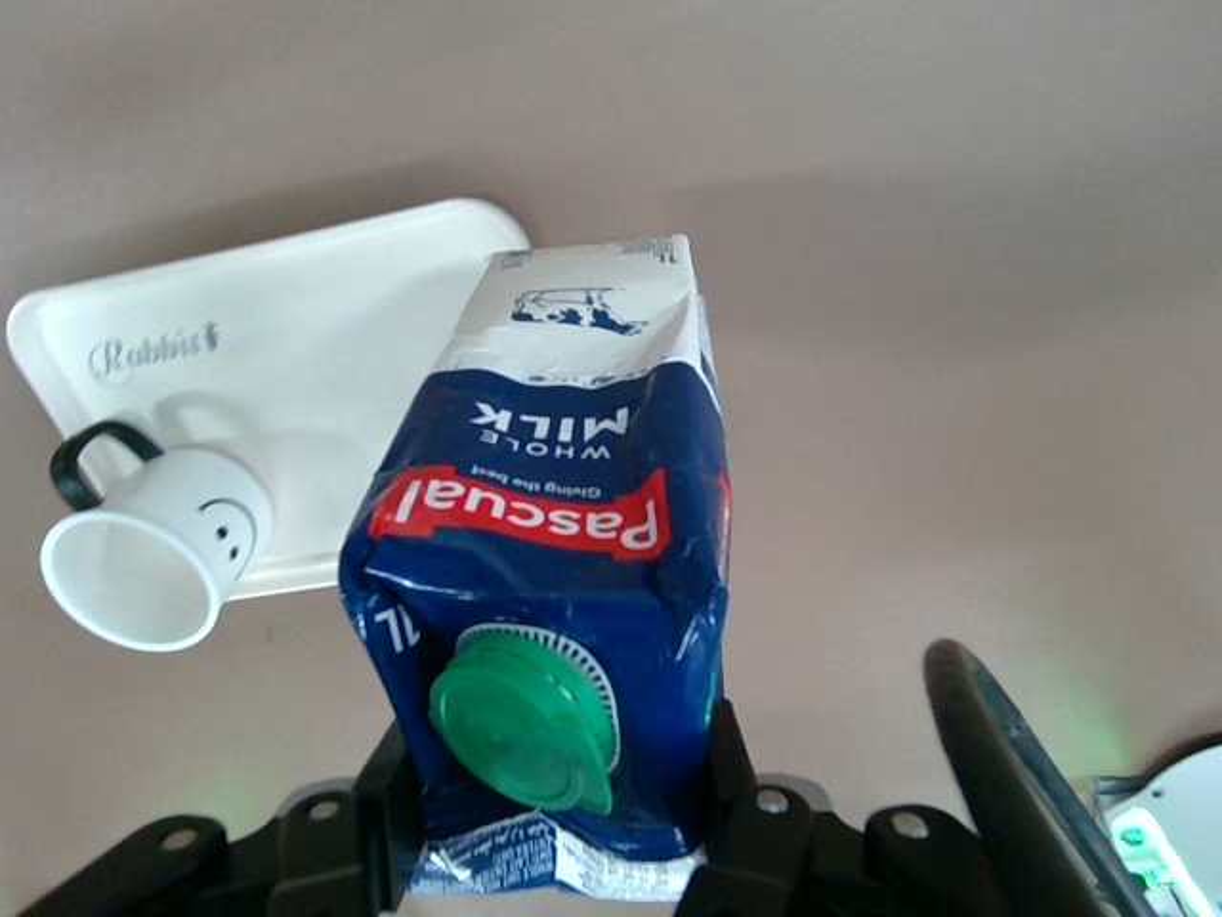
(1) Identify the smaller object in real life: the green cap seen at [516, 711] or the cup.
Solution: the green cap
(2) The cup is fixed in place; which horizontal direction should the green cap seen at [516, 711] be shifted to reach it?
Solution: left
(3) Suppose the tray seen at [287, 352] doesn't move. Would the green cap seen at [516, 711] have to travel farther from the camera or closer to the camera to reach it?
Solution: farther
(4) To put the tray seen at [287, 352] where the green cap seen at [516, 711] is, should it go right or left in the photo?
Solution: right
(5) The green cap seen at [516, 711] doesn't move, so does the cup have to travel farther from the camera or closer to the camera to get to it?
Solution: closer
